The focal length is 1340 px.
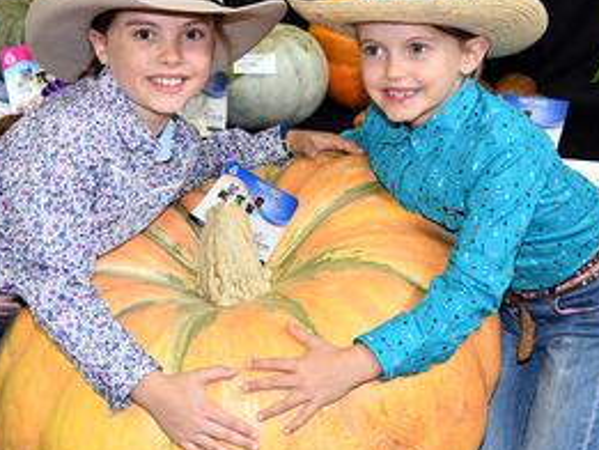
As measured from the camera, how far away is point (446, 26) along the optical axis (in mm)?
2152

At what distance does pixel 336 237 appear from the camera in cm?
226

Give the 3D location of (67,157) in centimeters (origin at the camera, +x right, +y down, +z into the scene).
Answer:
(-36, -10, 204)

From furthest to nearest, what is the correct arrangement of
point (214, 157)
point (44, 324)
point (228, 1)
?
point (228, 1) > point (214, 157) > point (44, 324)

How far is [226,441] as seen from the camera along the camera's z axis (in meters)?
1.93

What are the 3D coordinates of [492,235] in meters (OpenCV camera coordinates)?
(0.29, 0.02, 2.05)

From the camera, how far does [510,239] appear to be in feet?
6.74

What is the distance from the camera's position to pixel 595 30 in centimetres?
337

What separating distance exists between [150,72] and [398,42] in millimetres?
398

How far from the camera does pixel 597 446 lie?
2416 mm

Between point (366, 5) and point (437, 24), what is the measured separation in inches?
4.8

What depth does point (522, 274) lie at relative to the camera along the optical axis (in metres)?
2.33

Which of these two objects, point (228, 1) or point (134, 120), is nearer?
point (134, 120)

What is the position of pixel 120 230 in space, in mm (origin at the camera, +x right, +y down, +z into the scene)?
(-294, 9, 2192)

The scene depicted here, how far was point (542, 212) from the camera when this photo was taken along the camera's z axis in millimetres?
2209

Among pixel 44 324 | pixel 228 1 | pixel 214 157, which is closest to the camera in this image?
pixel 44 324

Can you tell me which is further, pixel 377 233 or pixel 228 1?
pixel 228 1

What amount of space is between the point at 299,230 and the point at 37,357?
51cm

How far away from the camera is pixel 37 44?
2.29 meters

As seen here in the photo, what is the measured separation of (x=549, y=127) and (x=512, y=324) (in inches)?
24.1

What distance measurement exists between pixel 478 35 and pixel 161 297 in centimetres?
67

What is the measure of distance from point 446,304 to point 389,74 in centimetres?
39
